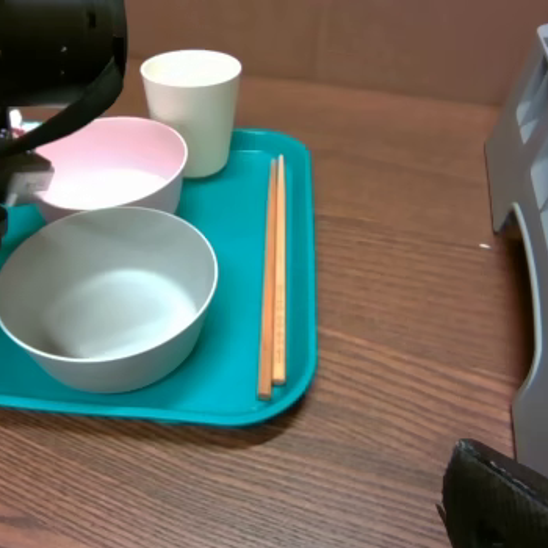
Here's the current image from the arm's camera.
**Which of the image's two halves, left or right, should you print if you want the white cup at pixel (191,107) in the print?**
left

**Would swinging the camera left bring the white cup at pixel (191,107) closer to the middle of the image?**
yes

